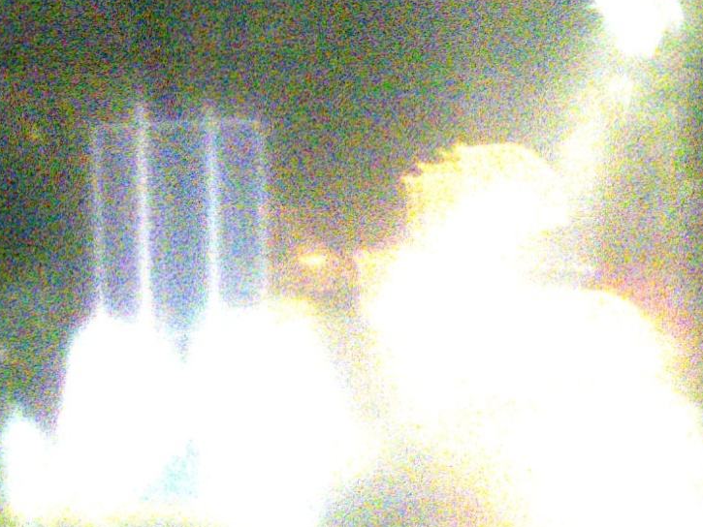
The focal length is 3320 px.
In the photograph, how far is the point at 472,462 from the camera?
81.7 ft

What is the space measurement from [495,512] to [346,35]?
3.76 meters

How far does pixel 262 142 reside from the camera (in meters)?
25.3

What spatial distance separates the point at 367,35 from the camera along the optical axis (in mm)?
25273

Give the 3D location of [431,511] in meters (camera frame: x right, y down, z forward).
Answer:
(0.59, 1.86, 24.93)

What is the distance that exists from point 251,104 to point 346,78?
755 millimetres

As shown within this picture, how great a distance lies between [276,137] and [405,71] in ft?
3.64

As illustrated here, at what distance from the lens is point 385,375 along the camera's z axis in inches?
985

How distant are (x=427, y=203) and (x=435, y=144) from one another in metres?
0.49

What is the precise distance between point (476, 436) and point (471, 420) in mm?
121

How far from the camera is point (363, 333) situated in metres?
25.0

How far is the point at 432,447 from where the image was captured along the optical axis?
982 inches

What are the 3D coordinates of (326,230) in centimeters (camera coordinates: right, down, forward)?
(-19, -25, 2507)

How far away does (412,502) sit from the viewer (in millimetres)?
25115

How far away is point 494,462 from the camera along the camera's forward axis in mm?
24958

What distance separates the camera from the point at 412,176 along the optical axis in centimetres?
2509

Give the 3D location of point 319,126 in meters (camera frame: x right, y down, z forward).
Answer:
(-0.24, -1.03, 25.14)
